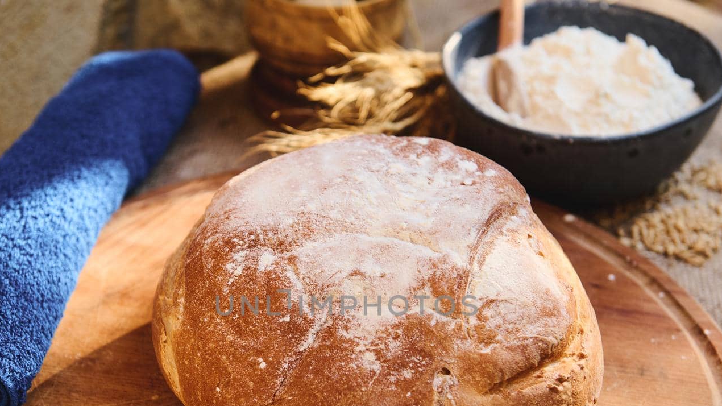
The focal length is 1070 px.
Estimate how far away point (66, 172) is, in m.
0.58
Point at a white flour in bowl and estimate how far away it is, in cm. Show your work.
Location: (584, 85)
Endpoints: (458, 81), (693, 88)
Size in the image = √((693 - 458)² + (88 - 81)²) = 235 px
True size ≈ 13.4 cm
Distance from the camera = focal length × true size / size in the image = 1070 × 13.4 / 235 = 61.0 cm
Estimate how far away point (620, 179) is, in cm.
59.6
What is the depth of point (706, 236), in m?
0.62
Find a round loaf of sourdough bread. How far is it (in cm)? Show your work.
Location: (385, 343)
Endpoints: (160, 288), (600, 350)
Size in the image = √((600 - 160)² + (350 - 288)²) = 444 px
True size ≈ 18.7 cm
Distance from the camera = focal length × true size / size in the image = 1070 × 18.7 / 444 = 45.1 cm
